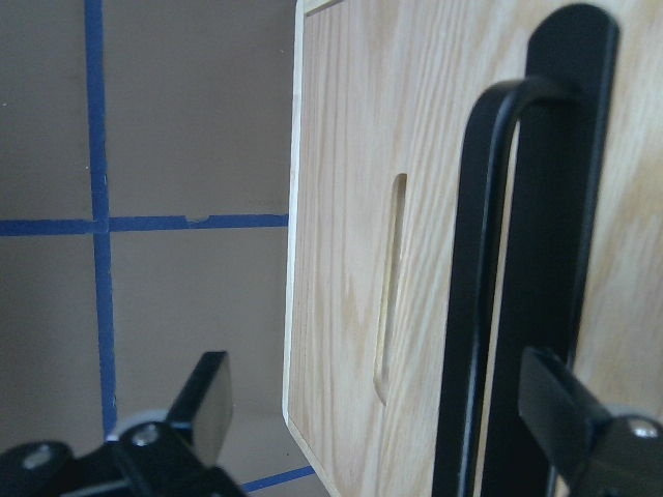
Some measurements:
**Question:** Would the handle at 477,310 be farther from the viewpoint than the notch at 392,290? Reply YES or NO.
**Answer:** NO.

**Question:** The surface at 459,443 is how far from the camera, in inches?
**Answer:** 5.8

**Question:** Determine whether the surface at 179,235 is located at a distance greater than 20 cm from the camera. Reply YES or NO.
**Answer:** YES.

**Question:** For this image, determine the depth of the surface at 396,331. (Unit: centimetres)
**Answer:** 24.5

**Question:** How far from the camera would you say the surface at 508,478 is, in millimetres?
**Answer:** 166

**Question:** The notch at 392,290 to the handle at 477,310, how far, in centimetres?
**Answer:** 11.3

